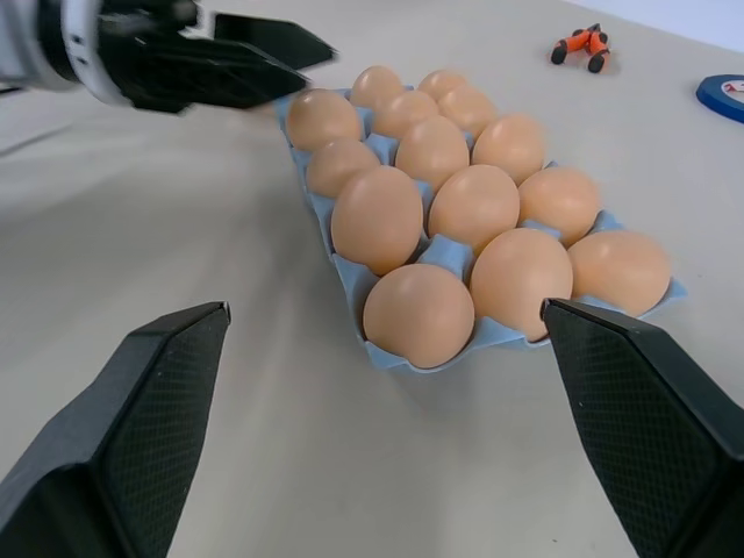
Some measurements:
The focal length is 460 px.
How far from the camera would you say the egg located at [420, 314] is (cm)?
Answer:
16.5cm.
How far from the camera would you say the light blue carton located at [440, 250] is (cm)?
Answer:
19.9cm.
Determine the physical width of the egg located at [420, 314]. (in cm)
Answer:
4.0cm.
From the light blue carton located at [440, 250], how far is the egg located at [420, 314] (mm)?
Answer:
44mm.
